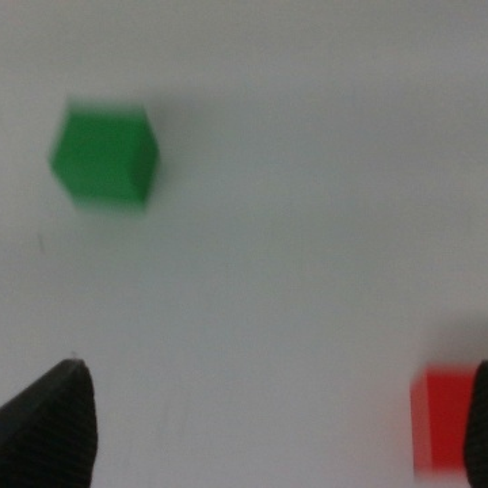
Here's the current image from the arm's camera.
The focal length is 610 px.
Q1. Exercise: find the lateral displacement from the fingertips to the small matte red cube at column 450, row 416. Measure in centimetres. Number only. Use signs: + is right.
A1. +9.0

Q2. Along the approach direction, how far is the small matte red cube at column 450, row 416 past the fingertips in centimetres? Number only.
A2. 14.5

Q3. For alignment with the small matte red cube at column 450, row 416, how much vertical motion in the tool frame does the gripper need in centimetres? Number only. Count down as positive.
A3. +10.3

